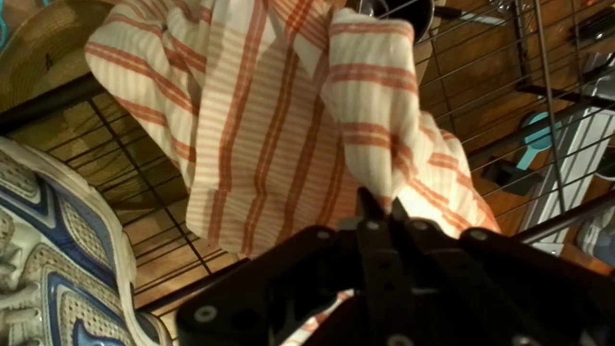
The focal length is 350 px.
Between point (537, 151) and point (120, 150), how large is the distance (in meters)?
0.715

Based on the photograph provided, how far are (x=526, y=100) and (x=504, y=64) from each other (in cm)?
9.2

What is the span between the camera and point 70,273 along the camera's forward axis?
22.1 centimetres

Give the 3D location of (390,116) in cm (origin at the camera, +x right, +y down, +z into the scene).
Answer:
(3.6, -2.6, 15.8)

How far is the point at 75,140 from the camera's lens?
0.411m

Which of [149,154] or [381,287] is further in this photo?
[149,154]

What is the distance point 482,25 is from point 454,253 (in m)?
0.625

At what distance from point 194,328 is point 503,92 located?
28.36 inches

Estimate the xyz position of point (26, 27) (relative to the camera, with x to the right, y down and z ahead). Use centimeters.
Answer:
(-33.8, -17.5, 42.0)

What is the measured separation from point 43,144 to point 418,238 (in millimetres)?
448

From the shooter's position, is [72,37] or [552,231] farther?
[72,37]

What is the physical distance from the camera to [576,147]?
2.268ft

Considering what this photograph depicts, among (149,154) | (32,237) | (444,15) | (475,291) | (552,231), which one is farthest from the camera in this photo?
(444,15)

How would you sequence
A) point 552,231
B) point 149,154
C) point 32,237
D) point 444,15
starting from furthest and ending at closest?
point 444,15, point 149,154, point 552,231, point 32,237

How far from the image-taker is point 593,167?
0.709 meters

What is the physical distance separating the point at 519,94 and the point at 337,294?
2.266ft

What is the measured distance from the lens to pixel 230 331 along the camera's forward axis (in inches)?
3.34

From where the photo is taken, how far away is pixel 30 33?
0.426m

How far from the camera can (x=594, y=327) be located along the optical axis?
0.089m

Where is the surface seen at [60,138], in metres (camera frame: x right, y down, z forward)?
(-0.288, -0.041, 0.406)

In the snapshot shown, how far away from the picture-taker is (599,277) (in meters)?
0.099

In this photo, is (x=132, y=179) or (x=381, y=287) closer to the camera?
(x=381, y=287)

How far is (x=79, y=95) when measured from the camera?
0.227m
